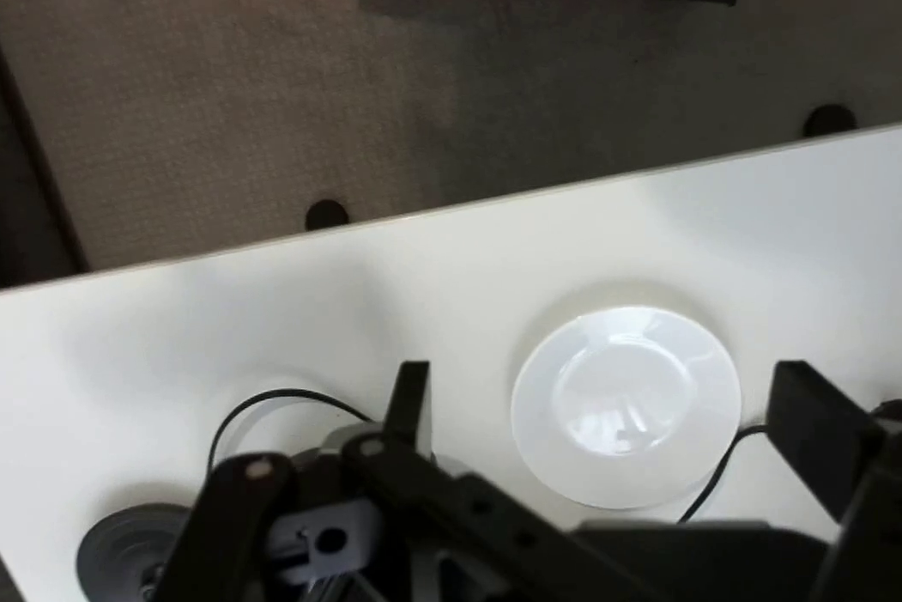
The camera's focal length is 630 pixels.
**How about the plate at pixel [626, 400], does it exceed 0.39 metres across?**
No

